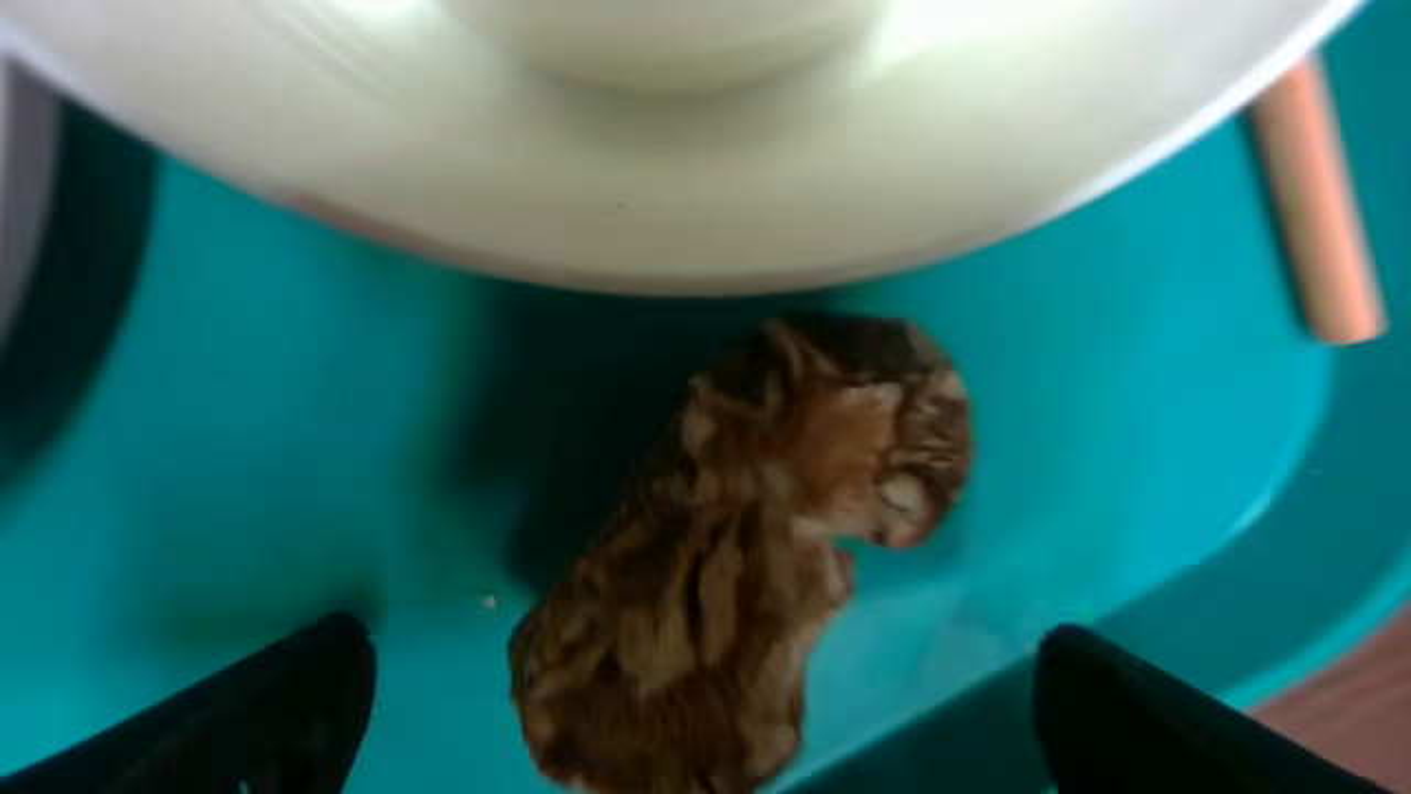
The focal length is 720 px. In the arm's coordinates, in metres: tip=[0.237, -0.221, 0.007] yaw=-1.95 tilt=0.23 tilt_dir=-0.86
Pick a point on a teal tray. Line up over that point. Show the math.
Teal tray: at (345, 437)
Spot straight below the gripper: (701, 652)
Offset right in the picture ~ -0.047 m
Offset up in the picture ~ 0.028 m
Picture right, in the arm's axes = (cos(yaw), sin(yaw)) = (cos(-1.95), sin(-1.95)) = (-0.370, -0.929)
Picture up, in the arm's axes = (-sin(yaw), cos(yaw)) = (0.929, -0.370)
Move = offset right * picture right + offset up * picture up = -0.047 * (-0.370, -0.929) + 0.028 * (0.929, -0.370) = (0.043, 0.033) m
Goal = tip + move = (0.237, -0.221) + (0.043, 0.033) = (0.280, -0.188) m
Length of the move = sqrt(0.043**2 + 0.033**2) = 0.054 m
Lined up to begin with (within 0.02 m)? 0.054 >= 0.02, so no
